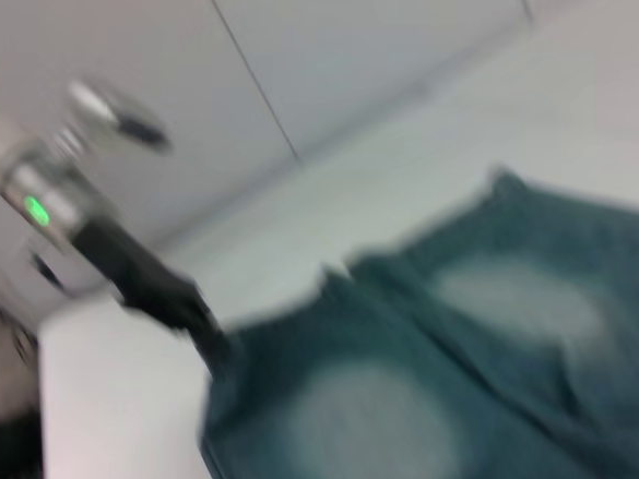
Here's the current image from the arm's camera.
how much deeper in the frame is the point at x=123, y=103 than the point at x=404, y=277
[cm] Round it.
30 cm
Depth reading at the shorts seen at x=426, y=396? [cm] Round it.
43 cm
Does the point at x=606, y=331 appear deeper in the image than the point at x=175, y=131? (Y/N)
N
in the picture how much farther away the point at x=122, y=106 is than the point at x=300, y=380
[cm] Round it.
32 cm
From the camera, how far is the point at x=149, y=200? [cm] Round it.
88 cm
